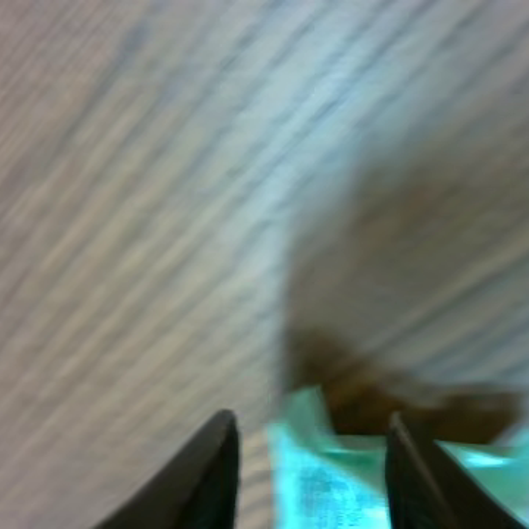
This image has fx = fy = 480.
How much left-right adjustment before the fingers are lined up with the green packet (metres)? Right: 0.005m
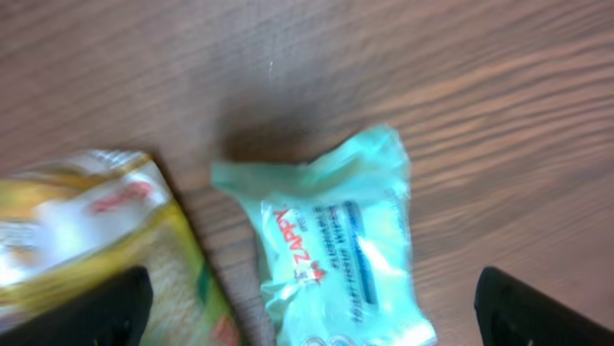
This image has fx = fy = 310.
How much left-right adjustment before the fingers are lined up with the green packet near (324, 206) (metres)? Right: 0.007m
